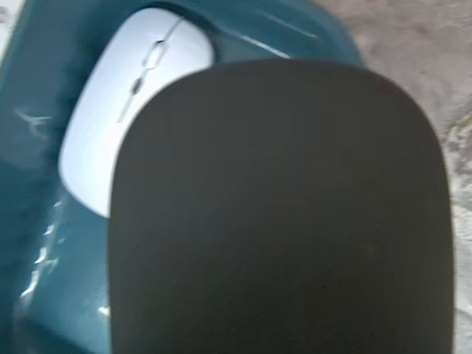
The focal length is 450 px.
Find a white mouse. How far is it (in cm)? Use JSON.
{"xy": [158, 50], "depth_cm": 22.6}
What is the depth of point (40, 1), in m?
0.197
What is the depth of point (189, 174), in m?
0.074
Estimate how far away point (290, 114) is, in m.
0.076
